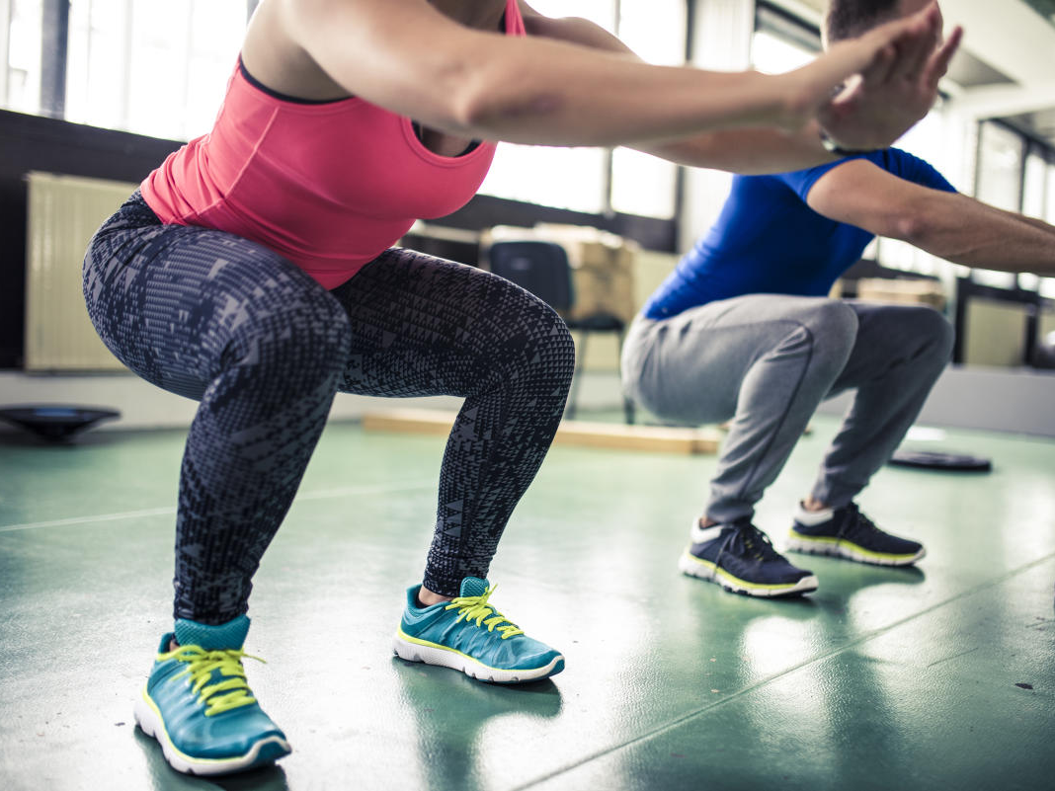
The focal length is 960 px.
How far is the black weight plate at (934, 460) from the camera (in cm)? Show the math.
Opposite edges: (890, 458), (992, 465)
Real size ≈ 37.1 cm
Size in the image = √((992 − 890)² + (465 − 458)²) = 102 px
Depth = focal length × real size ÷ size in the image = 960 × 37.1 ÷ 102 = 349.2 cm
